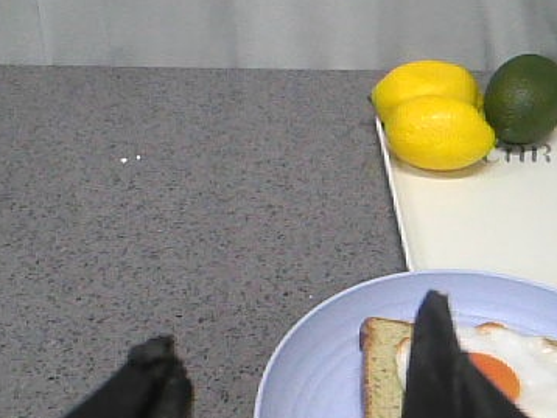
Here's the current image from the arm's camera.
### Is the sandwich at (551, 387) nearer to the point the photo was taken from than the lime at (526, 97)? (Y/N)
Y.

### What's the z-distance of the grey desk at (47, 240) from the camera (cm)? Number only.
52.7

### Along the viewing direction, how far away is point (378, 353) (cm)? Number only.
40.3

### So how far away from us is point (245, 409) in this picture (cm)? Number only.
40.4

